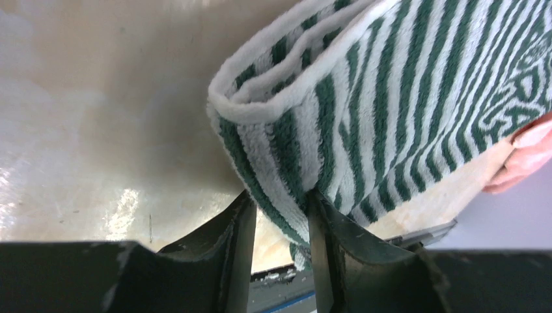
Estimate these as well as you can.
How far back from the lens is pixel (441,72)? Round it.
0.15 m
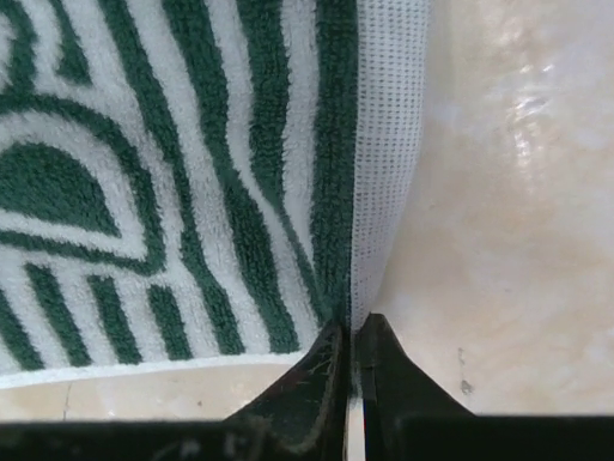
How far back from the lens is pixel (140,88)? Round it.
0.13 m
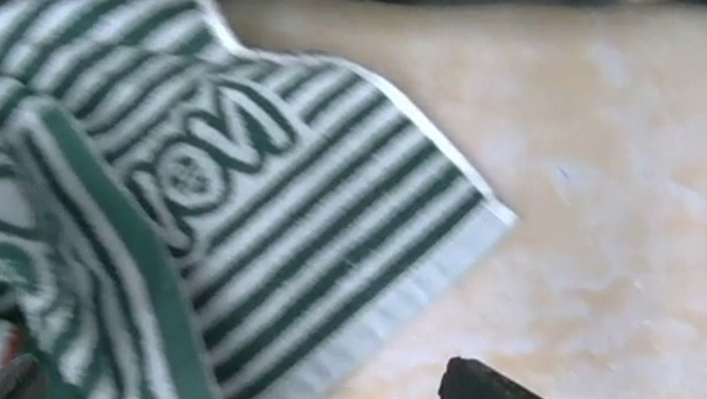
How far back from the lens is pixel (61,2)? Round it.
0.31 m
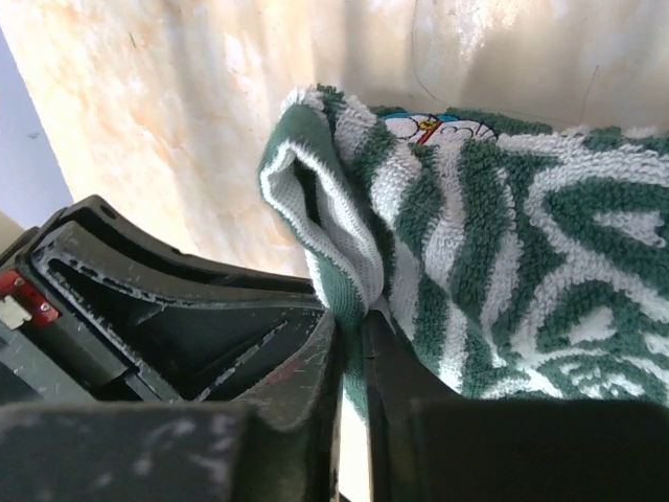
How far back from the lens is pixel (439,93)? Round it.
0.14 m
